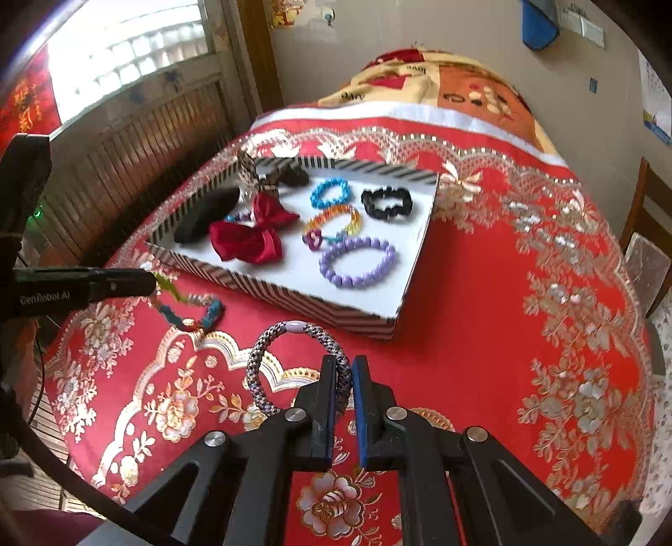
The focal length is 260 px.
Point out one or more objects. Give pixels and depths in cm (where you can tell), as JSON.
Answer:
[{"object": "grey braided bracelet", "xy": [294, 361]}, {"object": "striped-rim white tray", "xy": [294, 296], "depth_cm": 19.5}, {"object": "slatted wooden wall panel", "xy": [137, 155], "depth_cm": 40.6}, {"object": "red satin bow", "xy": [253, 237], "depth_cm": 26.3}]

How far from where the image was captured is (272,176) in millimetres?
342

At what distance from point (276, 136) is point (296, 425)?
0.552m

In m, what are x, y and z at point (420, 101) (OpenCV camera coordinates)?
(0.161, -0.386, 0.384)

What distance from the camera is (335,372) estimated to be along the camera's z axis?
106 mm

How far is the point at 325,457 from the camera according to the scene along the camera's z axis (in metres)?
0.065

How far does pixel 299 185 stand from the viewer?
354mm

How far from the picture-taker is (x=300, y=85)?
0.665m

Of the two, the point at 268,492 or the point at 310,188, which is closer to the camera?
the point at 268,492

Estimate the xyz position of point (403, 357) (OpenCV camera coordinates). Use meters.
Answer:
(0.050, 0.045, 0.191)

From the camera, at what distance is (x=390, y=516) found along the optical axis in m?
0.122

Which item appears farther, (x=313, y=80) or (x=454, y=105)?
(x=313, y=80)

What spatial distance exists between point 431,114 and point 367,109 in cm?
12.7

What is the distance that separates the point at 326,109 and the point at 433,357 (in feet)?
1.742

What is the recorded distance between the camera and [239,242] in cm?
25.2

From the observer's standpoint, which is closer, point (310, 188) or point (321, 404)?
point (321, 404)

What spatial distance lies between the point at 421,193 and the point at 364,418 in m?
0.309

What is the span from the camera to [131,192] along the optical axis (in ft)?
1.417
